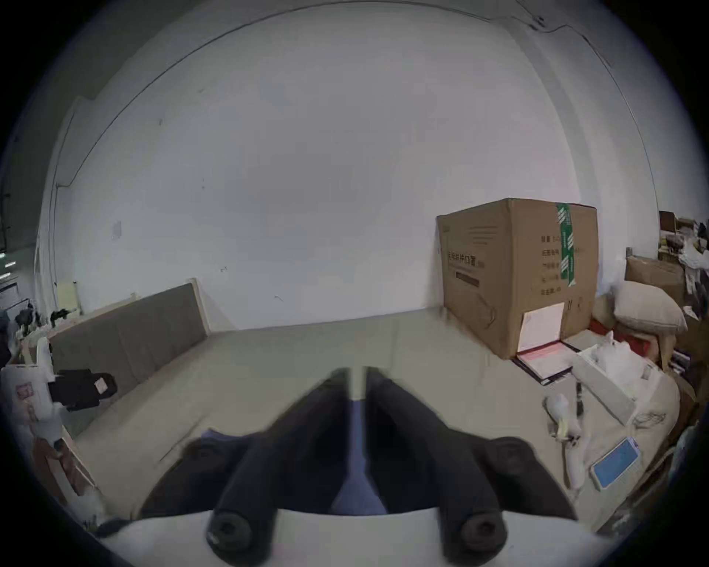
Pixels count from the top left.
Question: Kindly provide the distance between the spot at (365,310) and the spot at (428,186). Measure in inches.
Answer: 30.1

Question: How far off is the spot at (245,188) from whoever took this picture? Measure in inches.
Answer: 40.3

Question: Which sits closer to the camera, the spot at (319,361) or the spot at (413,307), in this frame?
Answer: spot at (319,361)

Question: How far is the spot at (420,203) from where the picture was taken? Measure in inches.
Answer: 40.3

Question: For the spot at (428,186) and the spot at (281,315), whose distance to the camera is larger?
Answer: spot at (281,315)

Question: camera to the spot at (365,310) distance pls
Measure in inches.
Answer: 45.1

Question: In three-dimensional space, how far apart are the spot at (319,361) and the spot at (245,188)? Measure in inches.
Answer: 40.1

